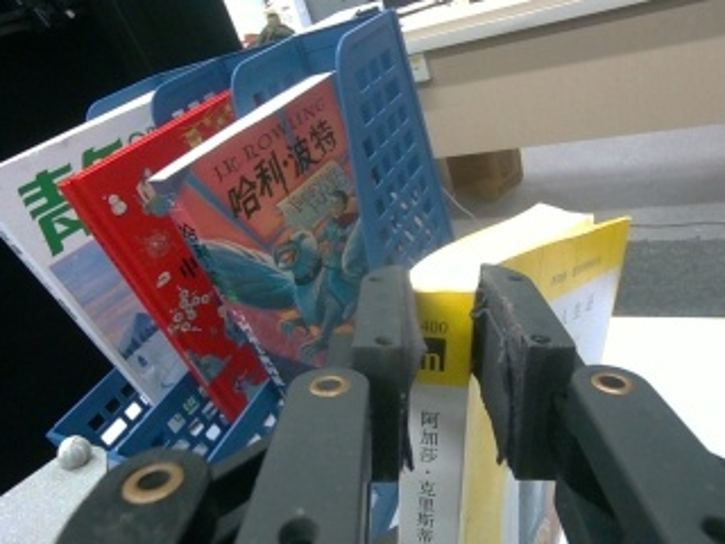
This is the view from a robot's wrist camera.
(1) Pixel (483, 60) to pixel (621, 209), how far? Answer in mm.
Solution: Approximately 726 mm.
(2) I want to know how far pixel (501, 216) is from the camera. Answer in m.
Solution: Approximately 1.864 m.
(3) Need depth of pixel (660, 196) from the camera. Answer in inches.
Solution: Approximately 64.8 in.
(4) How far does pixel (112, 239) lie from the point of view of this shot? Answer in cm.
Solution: Approximately 32.7 cm.
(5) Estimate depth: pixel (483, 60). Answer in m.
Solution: Approximately 1.398 m.
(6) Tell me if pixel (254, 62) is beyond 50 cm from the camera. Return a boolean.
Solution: False
